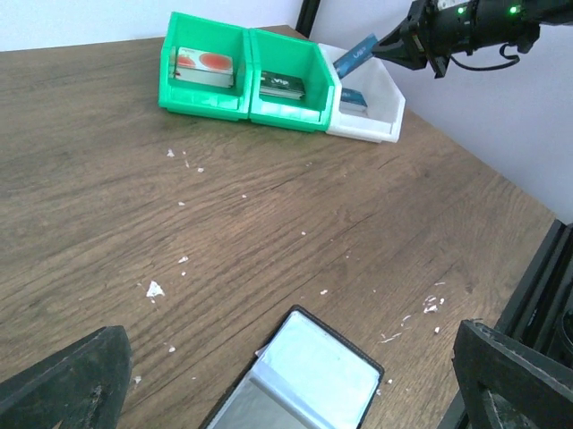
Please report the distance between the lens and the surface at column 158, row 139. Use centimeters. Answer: 45.4 cm
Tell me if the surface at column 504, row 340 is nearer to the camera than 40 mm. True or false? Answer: False
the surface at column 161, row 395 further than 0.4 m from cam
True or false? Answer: False
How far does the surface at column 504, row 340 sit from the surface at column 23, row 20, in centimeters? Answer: 65.8 cm
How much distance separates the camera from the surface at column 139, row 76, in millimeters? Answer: 537 mm
